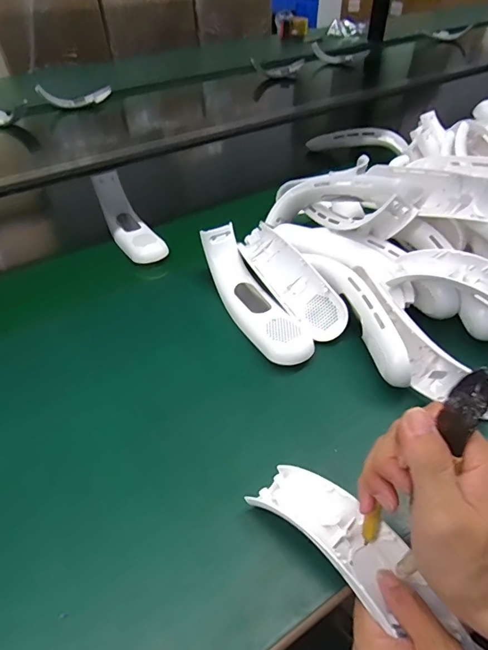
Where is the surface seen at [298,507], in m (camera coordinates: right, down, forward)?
(0.040, 0.133, 0.308)

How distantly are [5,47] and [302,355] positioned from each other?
1621 mm

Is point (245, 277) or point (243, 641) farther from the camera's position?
point (245, 277)

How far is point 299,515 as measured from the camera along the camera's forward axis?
1.001 feet

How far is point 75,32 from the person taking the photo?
4.930 feet

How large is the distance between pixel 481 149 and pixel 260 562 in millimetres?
544

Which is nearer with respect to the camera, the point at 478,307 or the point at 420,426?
the point at 420,426

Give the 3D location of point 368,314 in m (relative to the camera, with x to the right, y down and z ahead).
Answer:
(0.123, -0.010, 0.422)

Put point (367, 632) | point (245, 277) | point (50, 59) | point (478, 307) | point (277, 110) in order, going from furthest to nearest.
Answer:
point (277, 110)
point (50, 59)
point (245, 277)
point (478, 307)
point (367, 632)

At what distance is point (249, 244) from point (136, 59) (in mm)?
1493

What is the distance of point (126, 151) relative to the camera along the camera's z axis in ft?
6.260

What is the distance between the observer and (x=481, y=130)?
52.5 centimetres

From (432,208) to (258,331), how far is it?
0.243m

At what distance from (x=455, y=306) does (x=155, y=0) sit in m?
1.737

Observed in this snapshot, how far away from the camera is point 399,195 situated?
0.468m

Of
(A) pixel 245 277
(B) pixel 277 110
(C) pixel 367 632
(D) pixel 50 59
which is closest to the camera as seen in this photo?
(C) pixel 367 632

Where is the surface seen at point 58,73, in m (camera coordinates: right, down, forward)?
(-0.678, -0.920, 1.557)

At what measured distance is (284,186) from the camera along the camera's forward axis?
2.114ft

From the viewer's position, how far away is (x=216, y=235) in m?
0.511

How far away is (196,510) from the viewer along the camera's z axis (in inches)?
12.97

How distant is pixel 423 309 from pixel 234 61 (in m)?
1.620

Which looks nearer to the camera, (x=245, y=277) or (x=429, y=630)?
(x=429, y=630)

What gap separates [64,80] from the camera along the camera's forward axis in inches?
62.32
